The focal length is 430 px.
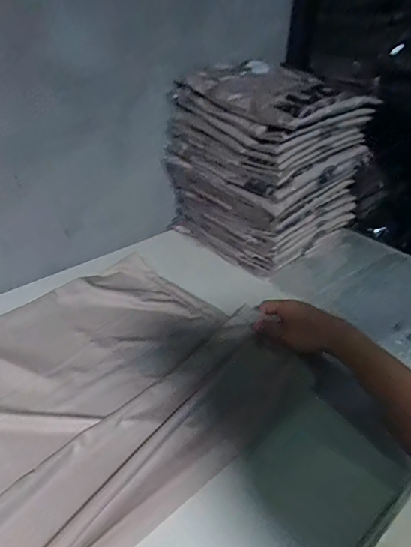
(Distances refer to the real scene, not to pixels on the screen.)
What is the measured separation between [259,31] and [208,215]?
359 millimetres

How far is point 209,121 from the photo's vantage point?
70.8 cm

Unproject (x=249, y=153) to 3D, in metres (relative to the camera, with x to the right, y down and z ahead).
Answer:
(0.069, -0.188, 0.665)

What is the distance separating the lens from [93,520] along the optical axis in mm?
408

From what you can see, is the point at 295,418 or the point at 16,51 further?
the point at 16,51

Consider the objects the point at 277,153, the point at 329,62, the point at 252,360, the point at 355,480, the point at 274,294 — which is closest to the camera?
the point at 355,480

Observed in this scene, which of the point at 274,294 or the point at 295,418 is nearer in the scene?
the point at 295,418

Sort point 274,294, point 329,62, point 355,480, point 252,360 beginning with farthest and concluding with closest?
point 329,62
point 274,294
point 252,360
point 355,480

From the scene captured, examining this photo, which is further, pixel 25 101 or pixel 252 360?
pixel 25 101

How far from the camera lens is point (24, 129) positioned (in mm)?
660

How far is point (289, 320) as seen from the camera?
58.7 centimetres

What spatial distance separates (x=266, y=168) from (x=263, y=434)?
38.1 centimetres

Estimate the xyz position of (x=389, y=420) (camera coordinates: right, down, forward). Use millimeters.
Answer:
(211, 169, 487)

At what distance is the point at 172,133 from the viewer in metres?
0.781

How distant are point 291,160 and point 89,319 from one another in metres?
0.390

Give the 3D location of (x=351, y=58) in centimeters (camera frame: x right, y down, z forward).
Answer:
(30.5, -45.0, 89.0)

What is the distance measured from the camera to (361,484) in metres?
0.464

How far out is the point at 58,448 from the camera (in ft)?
1.544

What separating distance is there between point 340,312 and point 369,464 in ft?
0.883

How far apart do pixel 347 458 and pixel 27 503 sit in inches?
13.27

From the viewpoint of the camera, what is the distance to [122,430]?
0.495 metres

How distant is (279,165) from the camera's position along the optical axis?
2.086 ft

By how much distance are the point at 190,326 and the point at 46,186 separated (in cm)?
34.6
